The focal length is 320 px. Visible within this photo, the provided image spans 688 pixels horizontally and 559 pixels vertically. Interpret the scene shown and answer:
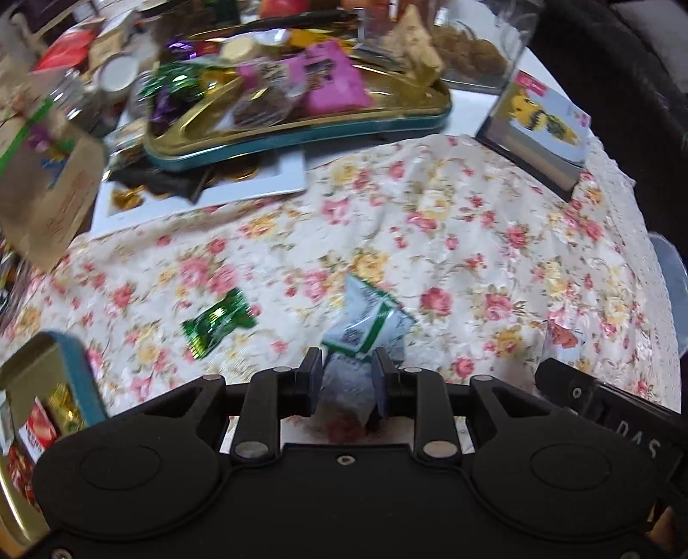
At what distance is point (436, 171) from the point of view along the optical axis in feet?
0.883

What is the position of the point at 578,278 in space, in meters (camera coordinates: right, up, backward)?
(0.222, 0.002, -0.250)

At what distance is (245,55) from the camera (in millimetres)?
227

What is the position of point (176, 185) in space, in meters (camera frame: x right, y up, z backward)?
(-0.149, 0.083, -0.242)

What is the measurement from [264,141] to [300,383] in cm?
20.7

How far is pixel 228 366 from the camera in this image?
0.749 feet

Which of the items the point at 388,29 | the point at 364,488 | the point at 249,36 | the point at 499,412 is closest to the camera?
the point at 364,488

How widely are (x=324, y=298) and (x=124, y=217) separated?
20.5 cm

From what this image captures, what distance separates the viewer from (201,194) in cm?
25.2

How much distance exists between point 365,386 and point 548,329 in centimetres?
16.5

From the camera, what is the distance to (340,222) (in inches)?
10.36

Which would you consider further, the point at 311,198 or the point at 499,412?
the point at 311,198

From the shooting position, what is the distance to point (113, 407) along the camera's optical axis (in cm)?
21.3

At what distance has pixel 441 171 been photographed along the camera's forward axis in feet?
0.885

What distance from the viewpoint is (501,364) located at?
0.740 feet

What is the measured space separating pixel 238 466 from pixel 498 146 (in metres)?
0.346

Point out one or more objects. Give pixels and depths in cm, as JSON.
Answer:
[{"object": "green-white packet", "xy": [365, 323], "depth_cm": 20.7}, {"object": "green candy", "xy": [219, 320], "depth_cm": 22.6}, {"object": "snack tin", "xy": [301, 137], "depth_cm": 24.9}, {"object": "floral-clothed bench", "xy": [452, 240], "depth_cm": 25.8}]

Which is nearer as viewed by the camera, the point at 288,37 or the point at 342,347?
the point at 342,347
